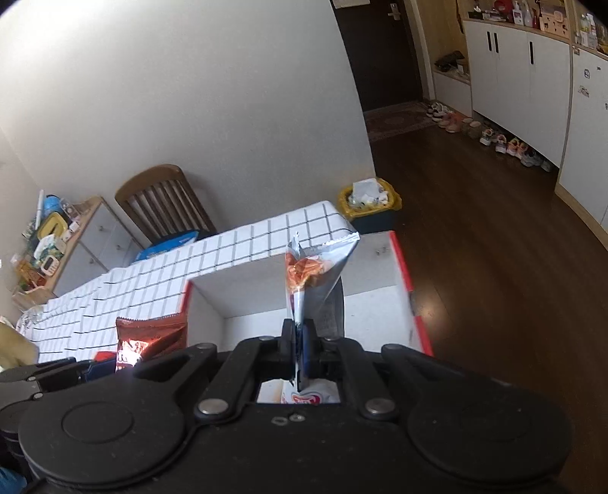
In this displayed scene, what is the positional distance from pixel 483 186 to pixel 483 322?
96.1 centimetres

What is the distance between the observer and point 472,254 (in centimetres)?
120.0

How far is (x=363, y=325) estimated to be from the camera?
0.363 meters

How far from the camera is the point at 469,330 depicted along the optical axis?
0.978 metres

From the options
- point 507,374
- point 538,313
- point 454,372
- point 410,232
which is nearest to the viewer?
point 454,372

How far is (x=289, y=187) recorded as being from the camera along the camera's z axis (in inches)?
51.07

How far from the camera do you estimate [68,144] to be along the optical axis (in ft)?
3.006

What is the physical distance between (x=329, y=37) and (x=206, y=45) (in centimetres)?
46.4

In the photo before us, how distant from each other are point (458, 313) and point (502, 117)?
1.531 metres

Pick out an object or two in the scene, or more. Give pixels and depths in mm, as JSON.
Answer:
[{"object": "Oreo bag", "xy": [148, 338], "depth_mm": 188}, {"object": "open box", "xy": [402, 266], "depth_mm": 277}, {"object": "white packet", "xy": [315, 273], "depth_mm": 136}]

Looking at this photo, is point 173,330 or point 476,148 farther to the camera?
point 476,148

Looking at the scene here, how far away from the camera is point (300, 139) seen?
3.725 feet

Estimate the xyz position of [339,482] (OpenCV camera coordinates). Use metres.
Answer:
(0.007, 0.037, 0.036)

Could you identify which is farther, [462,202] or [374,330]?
[462,202]

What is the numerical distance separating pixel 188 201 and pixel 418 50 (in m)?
2.555

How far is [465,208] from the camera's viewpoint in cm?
140.2

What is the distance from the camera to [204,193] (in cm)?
125.2

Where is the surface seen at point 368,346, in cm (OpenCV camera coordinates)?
(8.9, 11.1, 34.0)
